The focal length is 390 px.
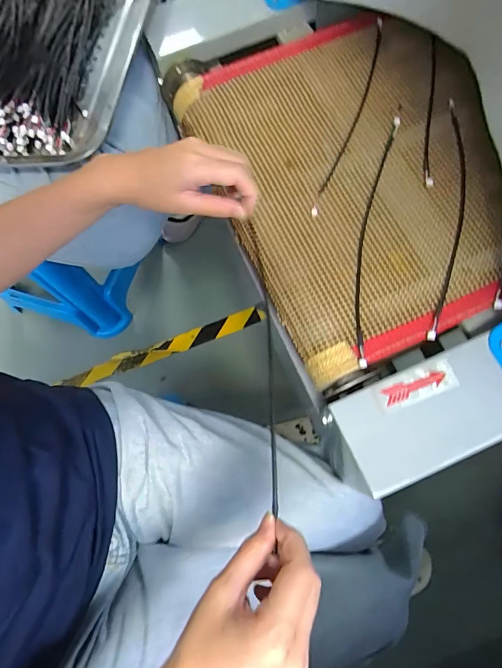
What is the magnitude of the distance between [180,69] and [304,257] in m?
0.291

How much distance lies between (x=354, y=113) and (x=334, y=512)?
451 mm

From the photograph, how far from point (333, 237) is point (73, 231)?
0.246 meters

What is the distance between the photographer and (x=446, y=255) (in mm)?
384

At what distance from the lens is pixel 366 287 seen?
1.252 ft

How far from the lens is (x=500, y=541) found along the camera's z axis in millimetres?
834

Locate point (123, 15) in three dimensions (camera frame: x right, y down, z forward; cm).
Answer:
(-16.2, -40.5, 49.5)

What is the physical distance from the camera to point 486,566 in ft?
2.748

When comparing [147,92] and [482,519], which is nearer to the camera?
[147,92]

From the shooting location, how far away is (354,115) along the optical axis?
0.431 meters

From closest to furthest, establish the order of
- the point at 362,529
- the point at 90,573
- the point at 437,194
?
the point at 90,573 < the point at 437,194 < the point at 362,529

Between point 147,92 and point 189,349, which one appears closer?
point 147,92

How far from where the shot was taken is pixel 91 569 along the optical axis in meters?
0.350

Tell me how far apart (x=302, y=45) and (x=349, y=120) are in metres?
0.140

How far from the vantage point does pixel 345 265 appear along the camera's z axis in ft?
1.277

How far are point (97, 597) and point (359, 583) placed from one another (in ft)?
0.903

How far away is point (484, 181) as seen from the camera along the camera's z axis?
1.366 ft

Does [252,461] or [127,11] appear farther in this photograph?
[127,11]

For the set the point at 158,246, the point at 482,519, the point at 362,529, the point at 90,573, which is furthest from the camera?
the point at 158,246

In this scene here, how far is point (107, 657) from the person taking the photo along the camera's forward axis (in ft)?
1.139

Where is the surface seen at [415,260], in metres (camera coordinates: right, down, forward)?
(0.163, -0.073, 0.386)

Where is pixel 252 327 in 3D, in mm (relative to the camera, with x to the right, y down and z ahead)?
(3, -18, 997)

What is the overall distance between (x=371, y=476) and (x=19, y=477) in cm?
28.6
